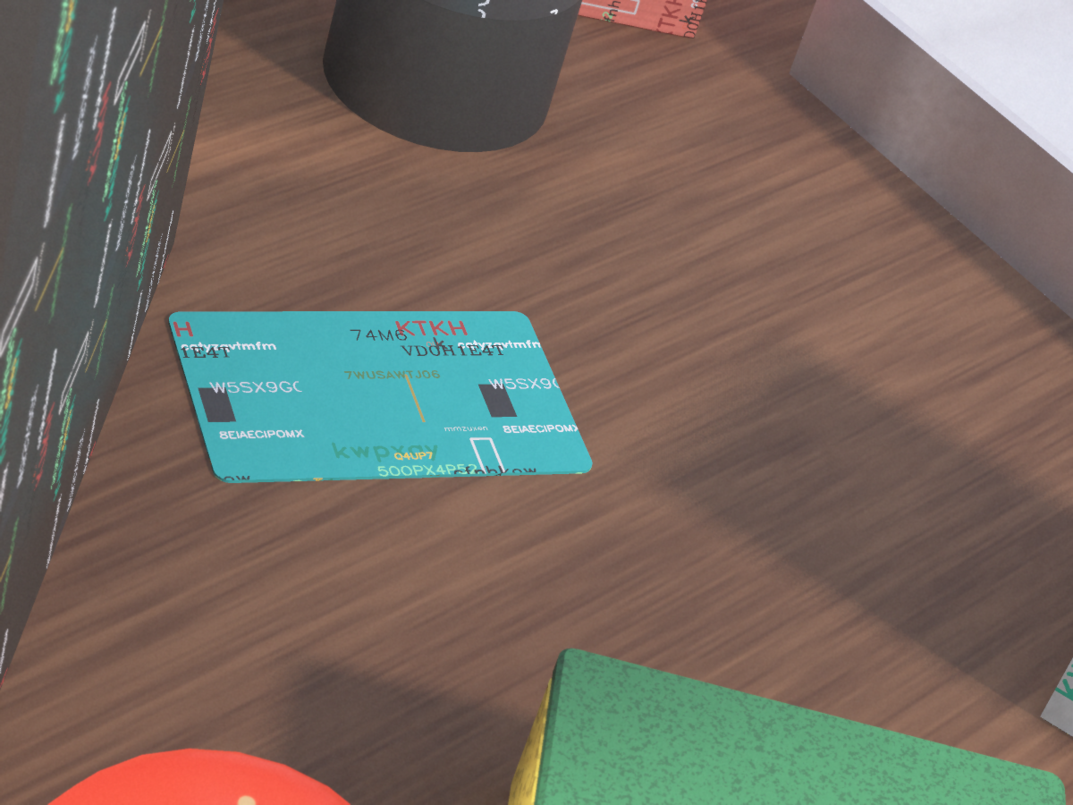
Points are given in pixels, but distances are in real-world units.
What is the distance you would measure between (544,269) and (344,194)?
0.052 metres

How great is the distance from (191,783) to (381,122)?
0.286 m

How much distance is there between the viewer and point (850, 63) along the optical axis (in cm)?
70.0

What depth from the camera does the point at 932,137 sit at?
68.4 centimetres

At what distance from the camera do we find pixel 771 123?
0.697m

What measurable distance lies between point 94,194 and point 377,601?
13.5cm

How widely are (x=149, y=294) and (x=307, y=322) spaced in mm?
37

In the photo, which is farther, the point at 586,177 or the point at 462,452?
the point at 586,177

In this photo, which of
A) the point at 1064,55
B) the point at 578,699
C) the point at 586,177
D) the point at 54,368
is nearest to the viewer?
the point at 54,368

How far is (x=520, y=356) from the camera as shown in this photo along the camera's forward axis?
59.3 centimetres

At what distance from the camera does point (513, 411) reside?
1.895ft

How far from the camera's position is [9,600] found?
454 mm

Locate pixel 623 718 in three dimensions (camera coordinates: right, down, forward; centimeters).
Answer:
(1.6, 5.6, 46.2)

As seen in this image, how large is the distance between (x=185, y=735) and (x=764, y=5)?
34.0cm

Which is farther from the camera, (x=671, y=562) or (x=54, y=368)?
(x=671, y=562)

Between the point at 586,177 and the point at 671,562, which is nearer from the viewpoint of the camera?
the point at 671,562

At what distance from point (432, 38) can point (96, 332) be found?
0.179 m

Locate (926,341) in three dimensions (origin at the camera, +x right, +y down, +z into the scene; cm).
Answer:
(9.6, -1.5, 63.9)

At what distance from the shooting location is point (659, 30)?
2.351 feet

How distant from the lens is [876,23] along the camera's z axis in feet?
2.260

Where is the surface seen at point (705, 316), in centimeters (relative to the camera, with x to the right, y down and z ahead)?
(4.1, -2.1, 62.4)

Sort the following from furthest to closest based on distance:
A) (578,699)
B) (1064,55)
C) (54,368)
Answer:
1. (1064,55)
2. (578,699)
3. (54,368)

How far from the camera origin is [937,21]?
2.433 feet
